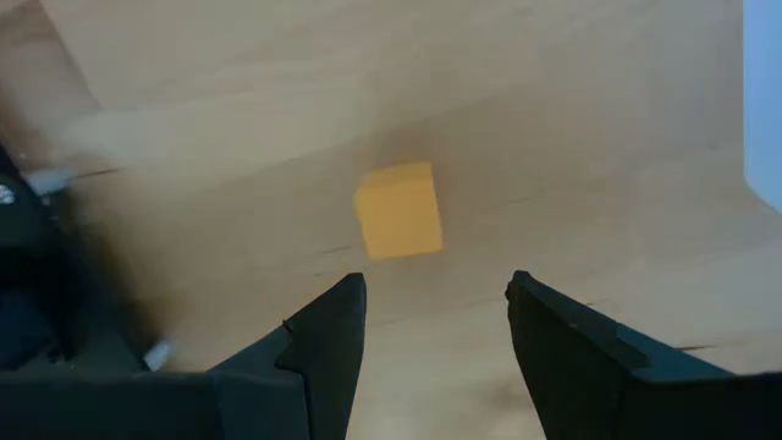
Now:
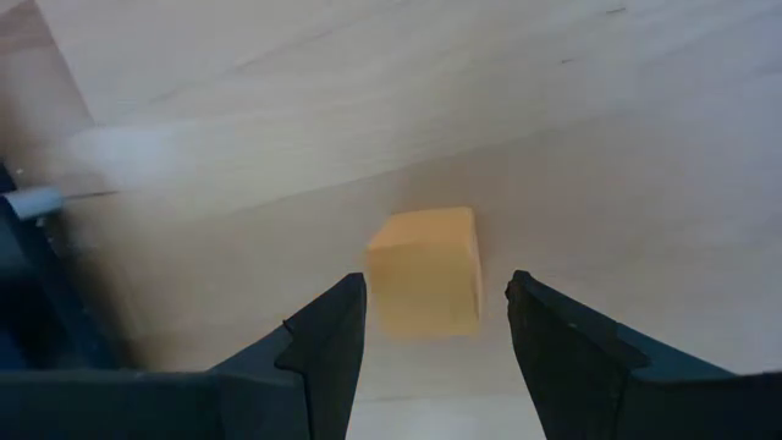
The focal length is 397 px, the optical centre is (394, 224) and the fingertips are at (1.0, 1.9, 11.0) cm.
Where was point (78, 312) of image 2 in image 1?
[89, 281]
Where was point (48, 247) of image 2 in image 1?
[52, 225]
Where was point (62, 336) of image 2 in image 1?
[80, 300]
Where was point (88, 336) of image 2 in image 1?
[98, 304]
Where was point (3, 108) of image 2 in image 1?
[4, 98]
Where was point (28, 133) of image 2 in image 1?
[30, 122]
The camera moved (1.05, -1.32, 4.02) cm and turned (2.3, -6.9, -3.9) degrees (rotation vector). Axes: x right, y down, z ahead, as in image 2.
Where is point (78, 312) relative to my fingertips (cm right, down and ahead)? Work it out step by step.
Same point in image 1: (89, 281)
Lens distortion: small
Without the rotation = (89, 281) rotated by (-2.3, 6.9, 3.9) degrees = (154, 274)
Shift in x = 154 - 78 = 76 px
Pixels from centre = 154 - 394 = -240 px
Depth = (focal length * move right - pixels from centre * move ahead) / shift = (397 * 1.05 - (-240) * 4.02) / 76 = (416.85 - (-964.8)) / 76 = 1381.65 / 76 = 18.2 cm
Right of the camera ~ -14.7 cm
Down from the camera ~ 4.1 cm
From the fingertips = (right, down, depth) - fingertips = (-14.7, 4.1, 18.2) - (1.0, 1.9, 11.0) = (-15.7, 2.2, 7.2) cm
Would closing now pinch that exact spot? no
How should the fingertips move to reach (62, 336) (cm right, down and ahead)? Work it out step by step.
Same point in image 1: (80, 300)
Lens distortion: small
Without the rotation = (80, 300) rotated by (-2.3, 6.9, 3.9) degrees = (145, 291)
Shift in x = 145 - 62 = 83 px
Pixels from centre = 145 - 394 = -249 px
Depth = (focal length * move right - pixels from centre * move ahead) / shift = (397 * 1.05 - (-249) * 4.02) / 83 = (416.85 - (-1000.98)) / 83 = 1417.83 / 83 = 17.1 cm
Right of the camera ~ -14.5 cm
Down from the camera ~ 4.9 cm
From the fingertips = (right, down, depth) - fingertips = (-14.5, 4.9, 17.1) - (1.0, 1.9, 11.0) = (-15.5, 3.0, 6.1) cm
Would closing now pinch that exact spot? no
